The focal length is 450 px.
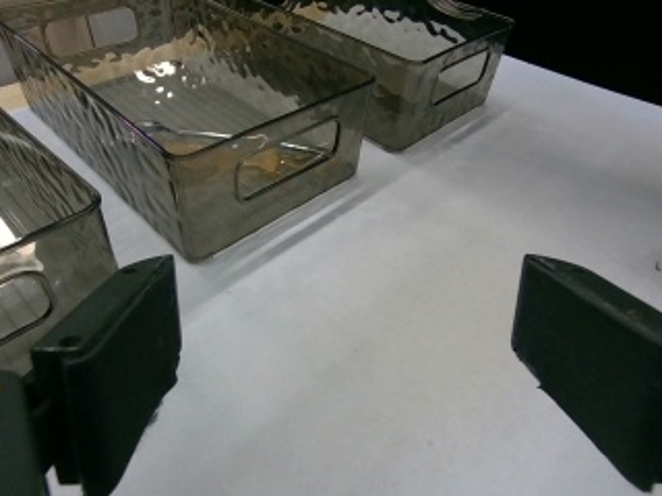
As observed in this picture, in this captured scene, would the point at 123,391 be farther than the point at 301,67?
No

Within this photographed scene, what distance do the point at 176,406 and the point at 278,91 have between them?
0.859ft

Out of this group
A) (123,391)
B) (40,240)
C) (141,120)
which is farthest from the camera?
(141,120)

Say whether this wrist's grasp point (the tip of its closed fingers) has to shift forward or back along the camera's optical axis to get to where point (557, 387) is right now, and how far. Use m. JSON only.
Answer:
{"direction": "back", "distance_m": 0.028}

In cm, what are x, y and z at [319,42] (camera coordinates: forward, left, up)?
(36.4, 1.0, 16.8)

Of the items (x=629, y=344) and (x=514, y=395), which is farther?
(x=514, y=395)

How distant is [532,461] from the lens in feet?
0.662

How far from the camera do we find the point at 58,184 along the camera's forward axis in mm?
216

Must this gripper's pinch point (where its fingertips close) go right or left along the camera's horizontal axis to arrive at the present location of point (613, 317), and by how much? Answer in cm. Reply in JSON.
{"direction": "right", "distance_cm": 4.0}

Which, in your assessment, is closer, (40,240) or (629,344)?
(629,344)

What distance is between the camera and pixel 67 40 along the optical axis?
0.375 metres

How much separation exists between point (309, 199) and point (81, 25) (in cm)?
26.3

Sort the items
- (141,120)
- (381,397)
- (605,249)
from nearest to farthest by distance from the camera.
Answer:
1. (381,397)
2. (605,249)
3. (141,120)

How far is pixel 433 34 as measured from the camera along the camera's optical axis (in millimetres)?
454

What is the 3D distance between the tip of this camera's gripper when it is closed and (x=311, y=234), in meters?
0.181

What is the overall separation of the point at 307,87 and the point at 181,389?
237 mm

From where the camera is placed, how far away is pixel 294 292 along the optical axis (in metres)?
0.258

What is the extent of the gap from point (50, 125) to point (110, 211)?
0.398 feet

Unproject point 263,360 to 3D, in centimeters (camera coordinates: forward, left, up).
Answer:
(22.5, 3.4, -5.7)

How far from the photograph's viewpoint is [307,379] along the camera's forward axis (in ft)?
0.720

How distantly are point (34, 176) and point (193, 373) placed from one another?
144mm

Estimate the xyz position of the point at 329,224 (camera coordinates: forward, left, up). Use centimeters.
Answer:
(30.3, 0.1, 1.6)

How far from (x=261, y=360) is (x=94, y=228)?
10.0 cm

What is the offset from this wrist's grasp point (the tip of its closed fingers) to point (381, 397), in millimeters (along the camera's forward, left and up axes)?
(103, -19, -64)

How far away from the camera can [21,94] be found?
398 mm

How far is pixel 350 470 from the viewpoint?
191 millimetres

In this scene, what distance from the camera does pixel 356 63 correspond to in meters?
0.349
